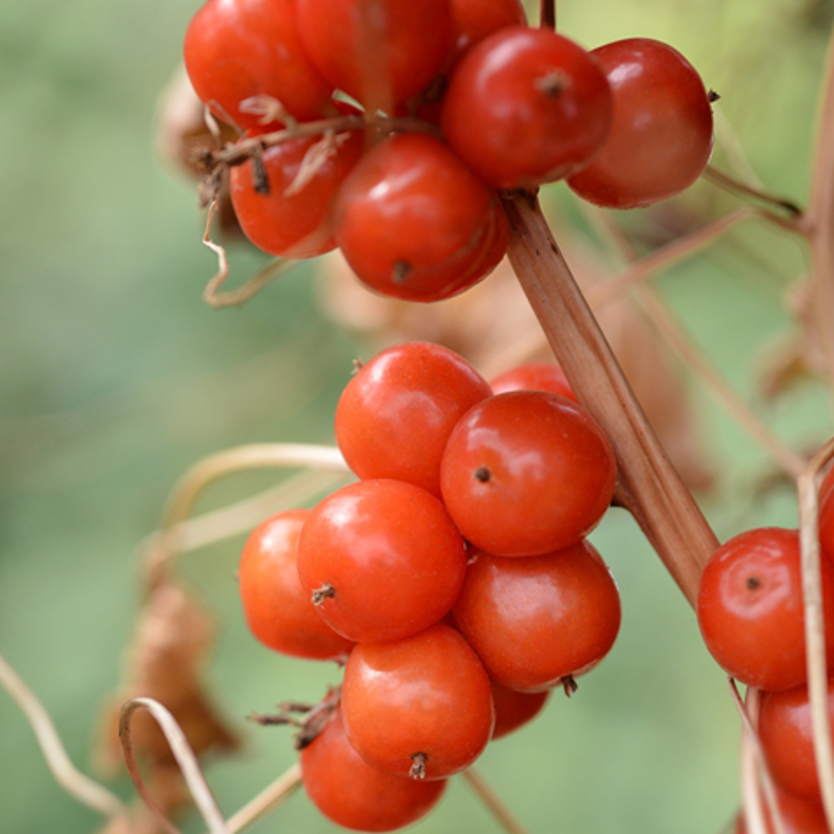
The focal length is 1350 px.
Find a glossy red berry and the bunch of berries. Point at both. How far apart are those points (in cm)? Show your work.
Glossy red berry: pixel (527, 474), depth ≈ 8.8 cm
Bunch of berries: pixel (439, 574), depth ≈ 9.2 cm
Gap in the image plane ≈ 0.9 cm
Depth gap = 9.2 - 8.8 = 0.4 cm
Total distance = √(gap in the image plane² + depth gap²) = √(0.9² + 0.4²) = 1.0 cm
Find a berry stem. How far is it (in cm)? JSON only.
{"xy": [609, 399], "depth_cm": 9.6}
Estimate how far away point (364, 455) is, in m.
0.100
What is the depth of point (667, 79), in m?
0.090
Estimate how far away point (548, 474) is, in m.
0.088
